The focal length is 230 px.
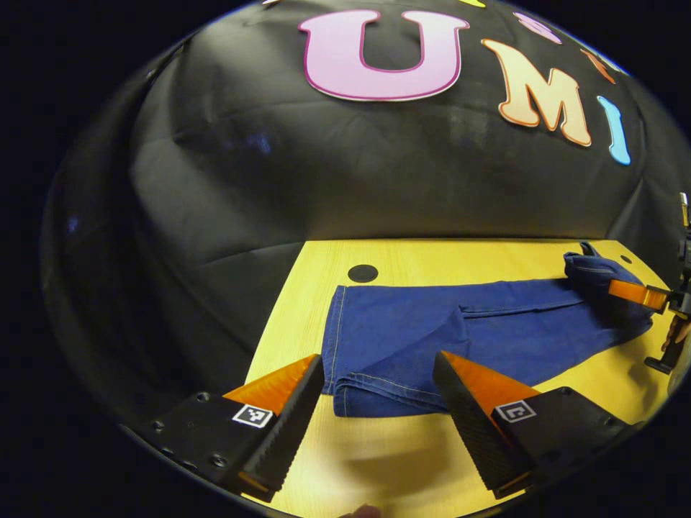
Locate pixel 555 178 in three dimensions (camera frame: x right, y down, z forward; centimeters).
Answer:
(47.4, -22.2, 33.4)

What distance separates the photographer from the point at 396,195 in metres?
0.412

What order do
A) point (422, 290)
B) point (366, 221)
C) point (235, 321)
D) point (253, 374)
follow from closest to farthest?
point (253, 374), point (422, 290), point (366, 221), point (235, 321)

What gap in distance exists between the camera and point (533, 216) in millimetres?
410

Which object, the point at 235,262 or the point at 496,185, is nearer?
the point at 496,185

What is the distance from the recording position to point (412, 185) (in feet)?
1.294

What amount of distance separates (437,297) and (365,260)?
0.170m

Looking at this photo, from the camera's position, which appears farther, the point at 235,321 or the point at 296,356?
the point at 235,321

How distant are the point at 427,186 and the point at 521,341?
0.338m

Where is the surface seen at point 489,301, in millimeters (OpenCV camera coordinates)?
(210, 71, 286)

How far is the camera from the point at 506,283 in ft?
1.039

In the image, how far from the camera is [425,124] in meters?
0.308

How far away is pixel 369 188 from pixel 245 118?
0.912 feet

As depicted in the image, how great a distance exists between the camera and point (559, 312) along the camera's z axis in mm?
229

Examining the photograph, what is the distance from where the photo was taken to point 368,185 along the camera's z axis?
1.314 feet

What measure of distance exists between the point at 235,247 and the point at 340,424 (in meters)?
0.438

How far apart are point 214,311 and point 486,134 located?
2.596 feet

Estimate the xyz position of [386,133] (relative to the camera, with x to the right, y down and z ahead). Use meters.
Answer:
(0.061, -0.239, 0.327)

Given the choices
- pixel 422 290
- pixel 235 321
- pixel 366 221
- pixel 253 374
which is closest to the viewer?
pixel 253 374

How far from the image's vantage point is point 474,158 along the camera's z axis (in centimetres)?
33.8

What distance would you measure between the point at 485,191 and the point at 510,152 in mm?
112

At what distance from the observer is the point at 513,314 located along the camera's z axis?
9.89 inches

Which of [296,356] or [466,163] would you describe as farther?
[466,163]
